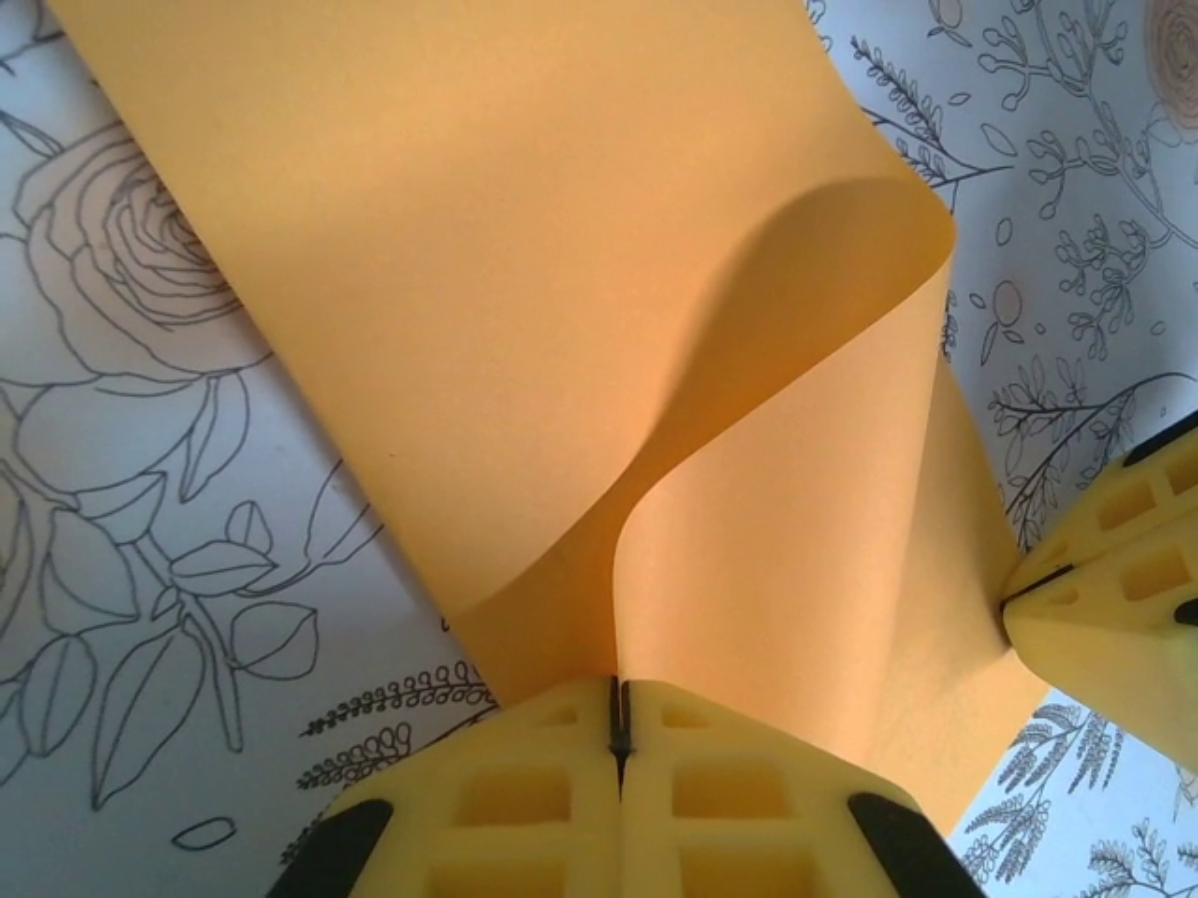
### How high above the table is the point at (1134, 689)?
Approx. 0.026 metres.

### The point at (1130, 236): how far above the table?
Approx. 0.000 metres.

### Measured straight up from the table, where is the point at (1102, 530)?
Approx. 0.016 metres.

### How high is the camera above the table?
Approx. 0.085 metres.

